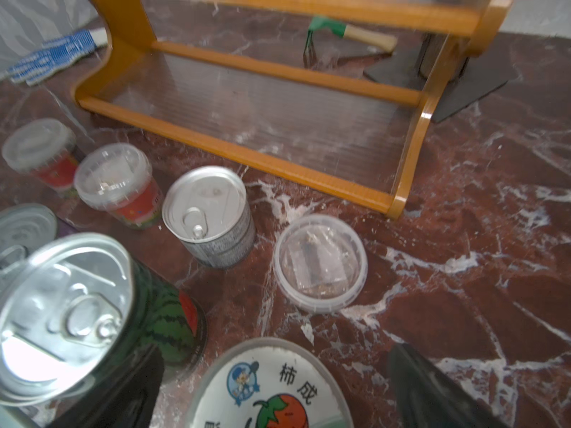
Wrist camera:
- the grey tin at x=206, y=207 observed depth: 0.214 m.
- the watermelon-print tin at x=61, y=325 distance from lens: 0.112 m.
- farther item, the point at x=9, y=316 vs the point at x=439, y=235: The point at x=439, y=235.
